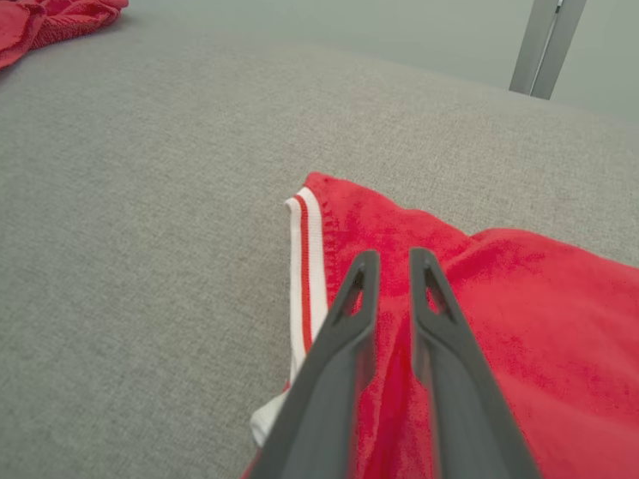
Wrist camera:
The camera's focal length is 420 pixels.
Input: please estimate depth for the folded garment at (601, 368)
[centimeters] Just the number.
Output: 14.6
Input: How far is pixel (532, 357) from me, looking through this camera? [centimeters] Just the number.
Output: 15.2
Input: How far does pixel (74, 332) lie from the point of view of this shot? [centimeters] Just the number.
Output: 19.9
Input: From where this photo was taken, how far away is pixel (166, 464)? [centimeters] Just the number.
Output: 15.9
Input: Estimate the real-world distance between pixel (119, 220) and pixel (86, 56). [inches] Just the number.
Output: 9.4
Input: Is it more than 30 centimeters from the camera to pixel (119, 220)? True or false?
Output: False
